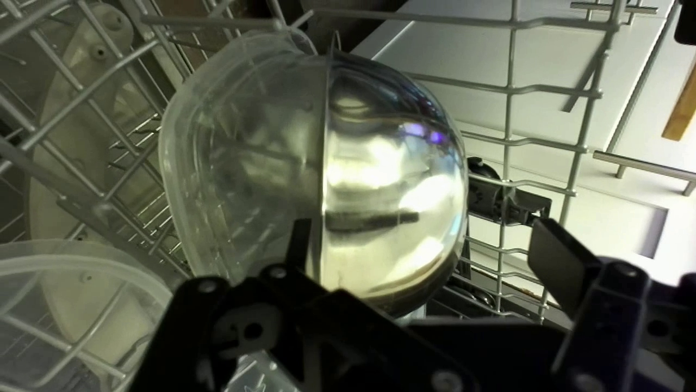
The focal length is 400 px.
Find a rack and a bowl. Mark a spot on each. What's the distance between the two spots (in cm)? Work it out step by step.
Rack: pixel (509, 90), depth ≈ 24.4 cm
Bowl: pixel (394, 180), depth ≈ 18.4 cm
Difference in the image plane ≈ 9.6 cm
Depth difference = 24.4 - 18.4 = 6.0 cm
Total distance = √(difference in the image plane² + depth difference²) = √(9.6² + 6.0²) = 11.3 cm
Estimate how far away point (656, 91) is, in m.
0.646
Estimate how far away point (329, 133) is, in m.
0.169
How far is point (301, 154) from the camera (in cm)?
16.9
